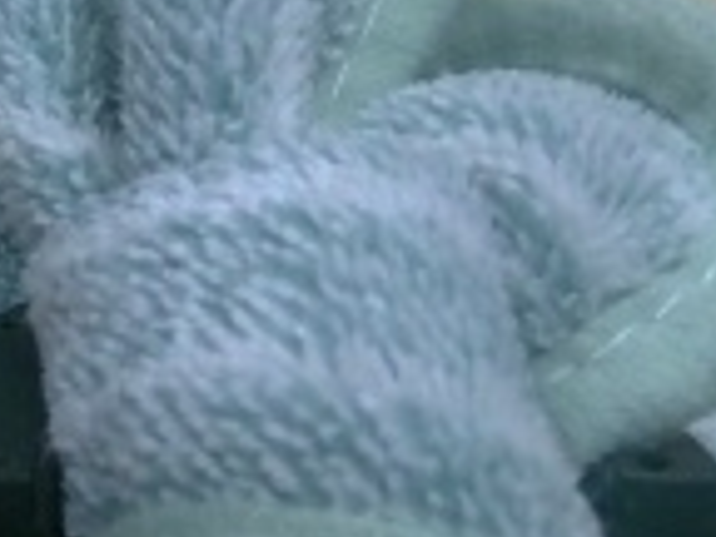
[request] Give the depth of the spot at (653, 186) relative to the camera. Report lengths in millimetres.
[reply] Around 88 mm.
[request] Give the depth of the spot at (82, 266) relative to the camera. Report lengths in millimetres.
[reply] Around 76 mm.
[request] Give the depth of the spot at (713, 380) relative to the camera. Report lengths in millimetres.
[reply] Around 84 mm.
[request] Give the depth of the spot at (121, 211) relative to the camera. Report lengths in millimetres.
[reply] Around 76 mm.
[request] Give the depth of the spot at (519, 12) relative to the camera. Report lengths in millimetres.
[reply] Around 94 mm.
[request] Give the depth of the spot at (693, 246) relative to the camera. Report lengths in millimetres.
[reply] Around 88 mm.
